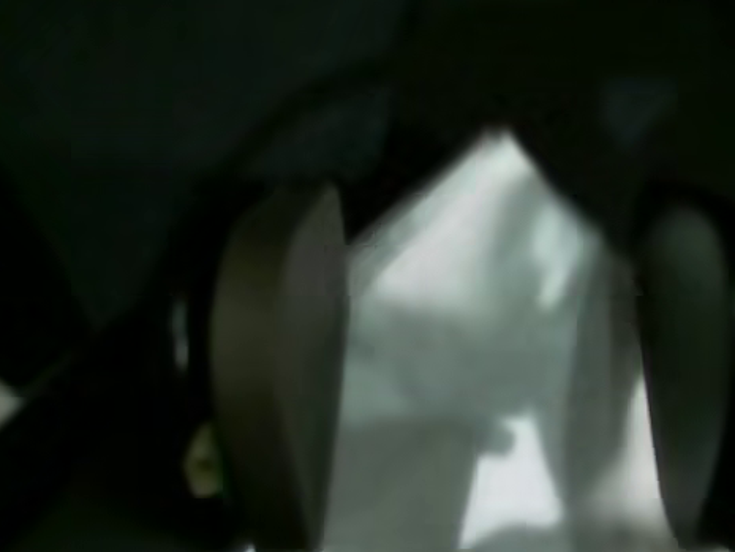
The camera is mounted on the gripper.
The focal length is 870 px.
Prompt: Compare the surface at (x=109, y=250) with the surface at (x=555, y=35): which one is closer to the camera?
Response: surface at (x=555, y=35)

Prompt: How far apart, point to point, are the surface at (x=555, y=35) and the surface at (x=324, y=22) in cm? A rough figure will do. Number only.
Response: 4

Prompt: From where this photo was taken, how far away is the surface at (x=324, y=22) in cm? A rough figure will do. Number only.
Response: 14

Prompt: The surface at (x=130, y=35) is how far from the surface at (x=139, y=158) in cm? A rough figure will do. Number only.
Response: 2

